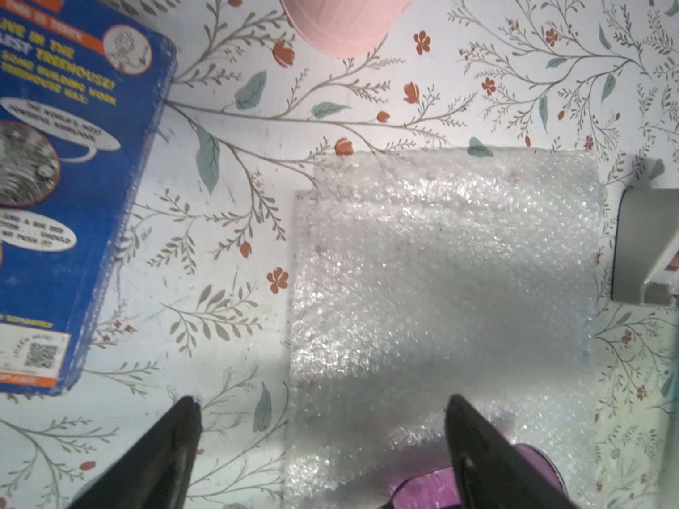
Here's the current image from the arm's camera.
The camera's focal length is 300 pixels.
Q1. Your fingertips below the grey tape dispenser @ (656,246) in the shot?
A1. Yes.

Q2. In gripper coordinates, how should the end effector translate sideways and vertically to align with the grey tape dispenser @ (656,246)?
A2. Right 33.9 centimeters, down 5.3 centimeters.

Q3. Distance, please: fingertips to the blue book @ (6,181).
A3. 18.1 centimeters.

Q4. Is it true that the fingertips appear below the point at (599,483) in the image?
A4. No.

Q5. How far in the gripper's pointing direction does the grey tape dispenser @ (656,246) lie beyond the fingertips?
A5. 20.4 centimeters.

